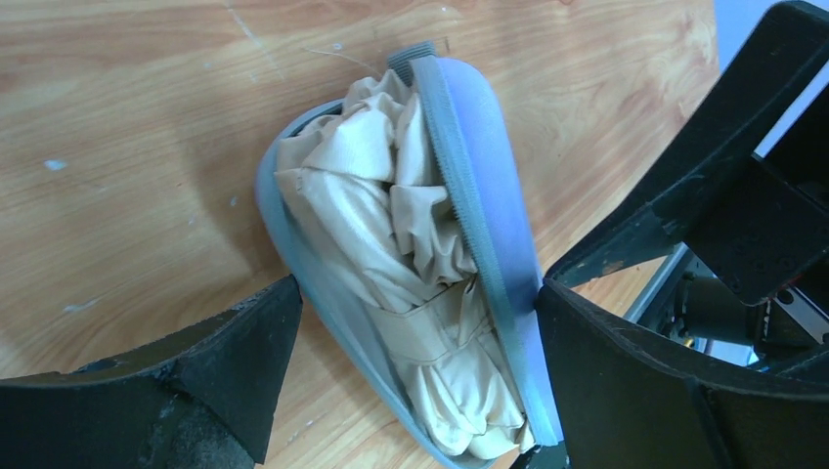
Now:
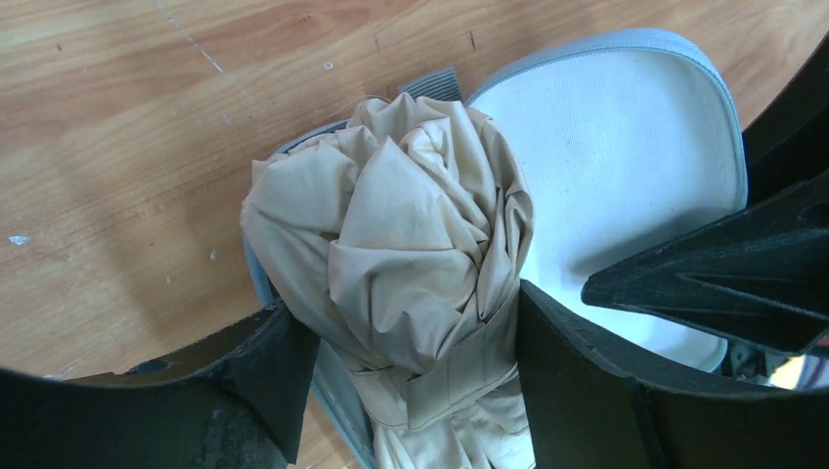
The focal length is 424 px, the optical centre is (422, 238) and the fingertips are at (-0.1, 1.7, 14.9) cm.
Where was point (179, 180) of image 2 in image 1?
[208, 127]
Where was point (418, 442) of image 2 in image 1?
[454, 369]
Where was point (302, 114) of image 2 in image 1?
[315, 84]
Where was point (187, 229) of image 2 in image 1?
[211, 174]
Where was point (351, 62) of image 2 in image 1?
[355, 46]
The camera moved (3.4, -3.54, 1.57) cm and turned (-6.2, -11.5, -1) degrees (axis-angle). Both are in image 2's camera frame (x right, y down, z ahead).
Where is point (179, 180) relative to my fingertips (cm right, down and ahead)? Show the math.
In image 1: (208, 127)
Lens distortion: small
Without the rotation = (208, 127) rotated by (6.2, 11.5, 1) degrees = (303, 84)
Shift in x = 303 − 179 = 124 px
Pixels from centre = 303 − 422 = -119 px
Depth = (focal length × move right − pixels from centre × move ahead) / shift = (424 × 3.4 − (-119) × 1.57) / 124 = (1441.6 − (-186.83)) / 124 = 1628.43 / 124 = 13.1 cm
Right of the camera = (x − centre x) × depth / focal length = (179 − 422) × 13.1 / 424 = -7.5 cm
Down from the camera = (y − centre y) × depth / focal length = (180 − 238) × 13.1 / 424 = -1.8 cm
From the fingertips = (right, down, depth) − fingertips = (-7.5, -1.8, 13.1) − (-0.1, 1.7, 14.9) = (-7.4, -3.5, -1.8) cm
Between the fingers? no
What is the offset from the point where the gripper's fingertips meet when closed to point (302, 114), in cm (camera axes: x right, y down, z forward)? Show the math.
In image 1: (315, 84)
Lens distortion: small
Without the rotation = (315, 84) rotated by (6.2, 11.5, 1) degrees = (403, 34)
Shift in x = 403 − 302 = 101 px
Pixels from centre = 403 − 422 = -19 px
Depth = (focal length × move right − pixels from centre × move ahead) / shift = (424 × 3.4 − (-19) × 1.57) / 101 = (1441.6 − (-29.83)) / 101 = 1471.43 / 101 = 14.6 cm
Right of the camera = (x − centre x) × depth / focal length = (302 − 422) × 14.6 / 424 = -4.1 cm
Down from the camera = (y − centre y) × depth / focal length = (114 − 238) × 14.6 / 424 = -4.3 cm
From the fingertips = (right, down, depth) − fingertips = (-4.1, -4.3, 14.6) − (-0.1, 1.7, 14.9) = (-4.0, -6.0, -0.3) cm
Between the fingers? no
